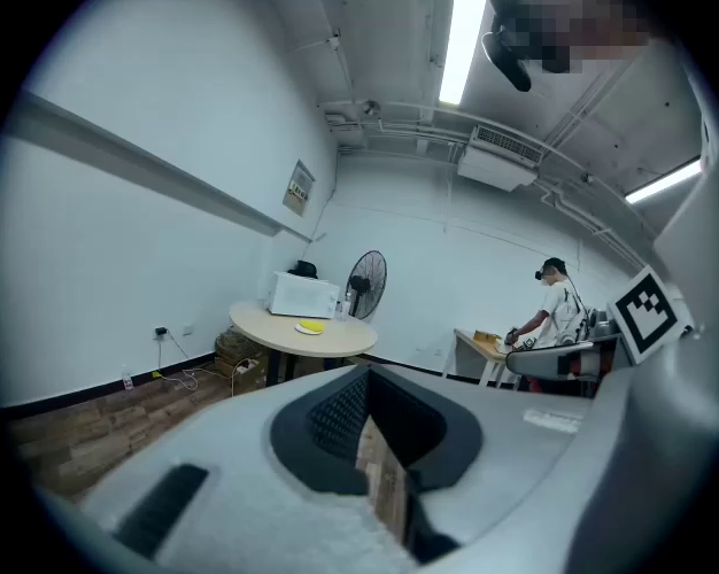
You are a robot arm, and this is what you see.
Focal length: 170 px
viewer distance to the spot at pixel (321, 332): 0.95 m.
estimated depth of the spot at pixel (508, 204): 1.99 m.
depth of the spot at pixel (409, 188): 2.29 m.
